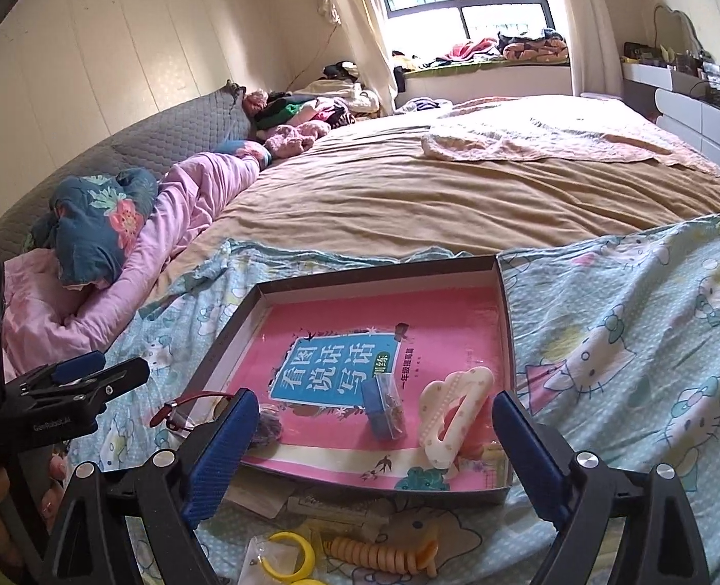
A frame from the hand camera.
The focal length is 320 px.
What is the true 3D distance from pixel (488, 94) to pixel (195, 506)? Give it in m.
Answer: 2.838 m
camera to pixel (247, 329) distance pls
Give it in m.
Answer: 0.379 m
From the camera's point of view, is pixel (195, 506) or pixel (452, 529) farther away?
Answer: pixel (452, 529)
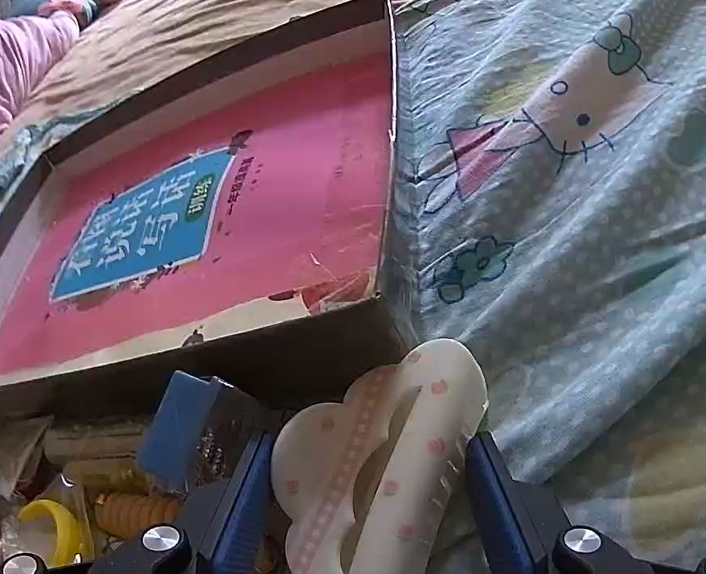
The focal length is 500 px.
What is the true 3D distance from pixel (437, 287) to pixel (375, 22)? Give it in m.
Answer: 0.190 m
camera to pixel (281, 103) distance pls
Give it in m.
Answer: 0.278 m
From the camera's point of view, is pixel (132, 453) or pixel (217, 537) farther away?
Answer: pixel (132, 453)
